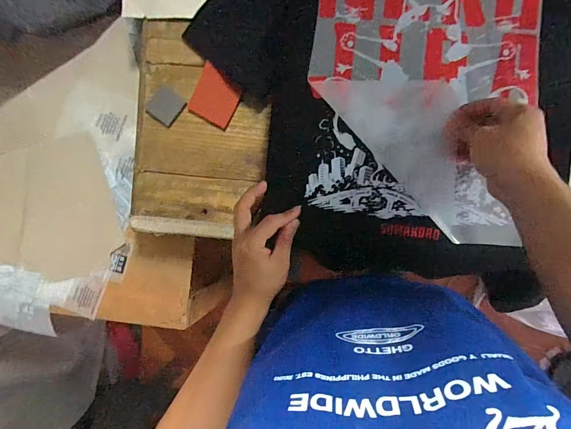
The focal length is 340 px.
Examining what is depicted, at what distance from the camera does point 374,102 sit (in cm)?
42.7

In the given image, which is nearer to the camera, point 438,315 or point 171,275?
point 438,315

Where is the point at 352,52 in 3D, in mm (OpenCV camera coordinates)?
(87, -208, 443)

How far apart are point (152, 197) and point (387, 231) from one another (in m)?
0.41

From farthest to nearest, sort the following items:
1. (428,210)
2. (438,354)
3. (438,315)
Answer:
1. (428,210)
2. (438,315)
3. (438,354)

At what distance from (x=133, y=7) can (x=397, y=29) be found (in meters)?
0.46

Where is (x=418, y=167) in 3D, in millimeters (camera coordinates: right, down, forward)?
(166, -58, 414)

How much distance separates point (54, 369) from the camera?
3.764 ft

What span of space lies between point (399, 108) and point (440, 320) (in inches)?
10.20

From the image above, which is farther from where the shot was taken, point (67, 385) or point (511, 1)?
point (67, 385)

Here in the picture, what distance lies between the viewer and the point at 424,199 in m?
0.41

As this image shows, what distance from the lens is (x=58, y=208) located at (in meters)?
0.76

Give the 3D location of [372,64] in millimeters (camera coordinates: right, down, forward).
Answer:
(113, -192, 439)

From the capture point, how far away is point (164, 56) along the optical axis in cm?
60.6

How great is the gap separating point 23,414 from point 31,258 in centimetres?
67.8

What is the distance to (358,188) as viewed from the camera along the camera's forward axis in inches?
16.95

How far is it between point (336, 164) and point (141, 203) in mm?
371

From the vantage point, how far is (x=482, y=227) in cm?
41.8

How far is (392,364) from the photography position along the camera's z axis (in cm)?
25.6

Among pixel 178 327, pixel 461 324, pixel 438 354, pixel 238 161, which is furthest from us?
pixel 178 327

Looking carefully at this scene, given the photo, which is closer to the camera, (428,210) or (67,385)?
(428,210)

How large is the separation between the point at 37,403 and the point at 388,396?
1.32 metres

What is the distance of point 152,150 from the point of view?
61.4cm
